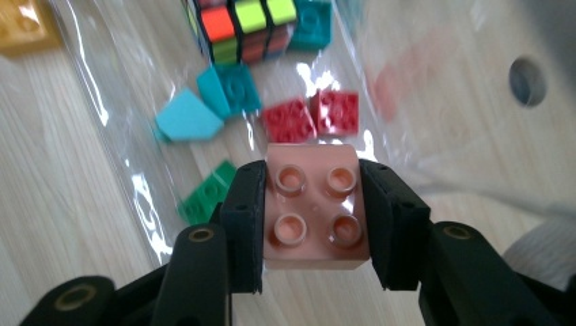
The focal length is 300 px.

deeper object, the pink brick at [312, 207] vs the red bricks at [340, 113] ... The red bricks.
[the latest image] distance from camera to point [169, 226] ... 0.20 m.
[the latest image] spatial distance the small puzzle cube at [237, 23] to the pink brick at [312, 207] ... 0.12 m.
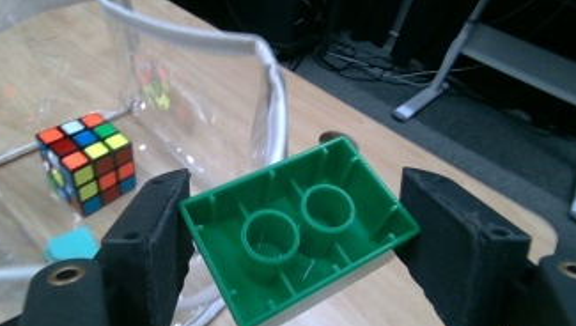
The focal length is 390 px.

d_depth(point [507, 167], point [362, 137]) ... 1.19 m.
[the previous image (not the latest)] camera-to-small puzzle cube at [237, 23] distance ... 0.16 m.
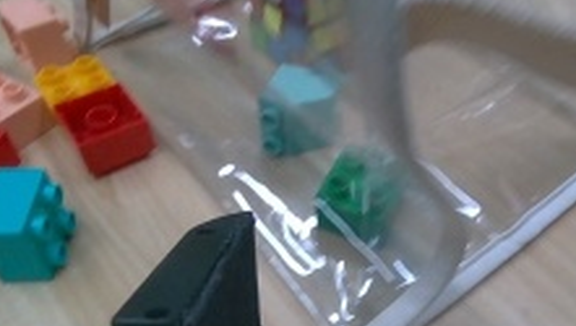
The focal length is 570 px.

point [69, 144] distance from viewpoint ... 0.29 m.
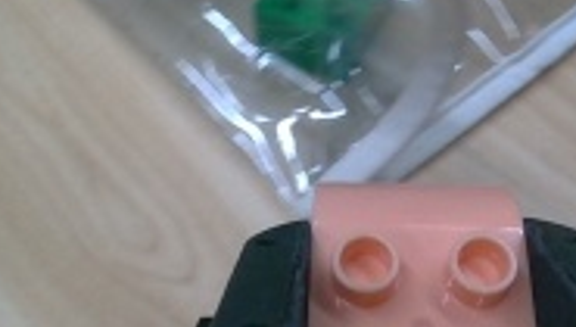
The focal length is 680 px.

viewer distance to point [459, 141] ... 0.20 m.
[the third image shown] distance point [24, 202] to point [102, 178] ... 0.05 m.
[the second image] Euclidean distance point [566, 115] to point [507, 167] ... 0.55 m.
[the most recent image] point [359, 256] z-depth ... 0.09 m.
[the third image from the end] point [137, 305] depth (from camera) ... 0.07 m.
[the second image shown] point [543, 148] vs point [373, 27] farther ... Point [373, 27].
